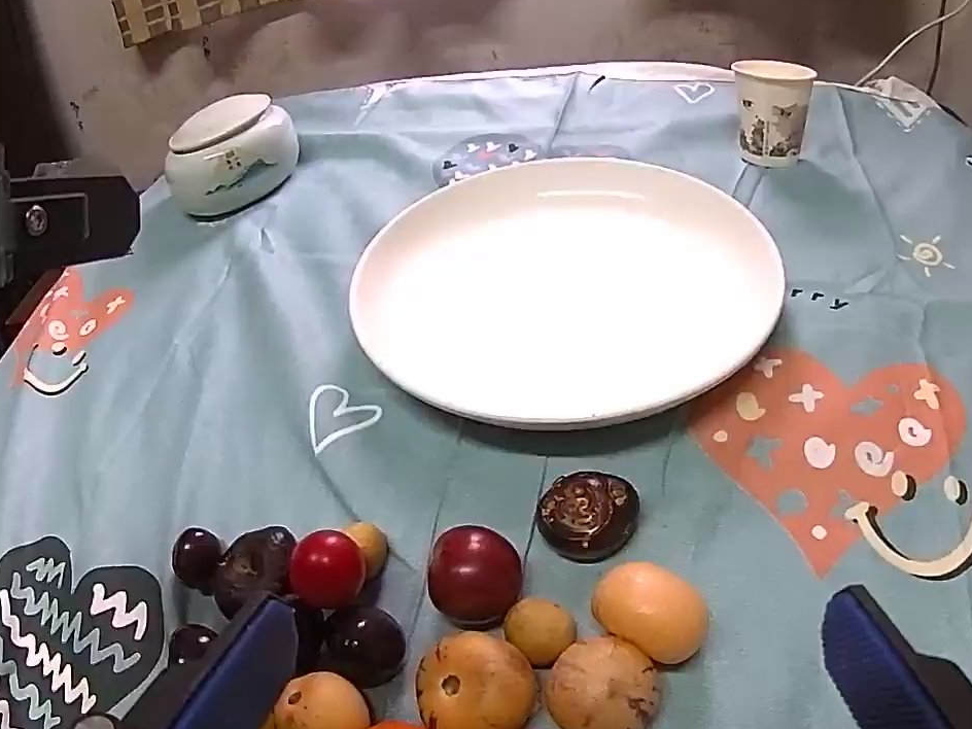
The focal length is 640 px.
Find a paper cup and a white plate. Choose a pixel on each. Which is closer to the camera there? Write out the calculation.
Paper cup: pixel (773, 92), depth: about 43.4 cm
White plate: pixel (545, 291), depth: about 38.3 cm
Comparison: 38.3 < 43.4
Closer to the camera: white plate
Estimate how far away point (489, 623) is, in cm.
25.1
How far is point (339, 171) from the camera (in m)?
0.537
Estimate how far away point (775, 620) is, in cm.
24.4
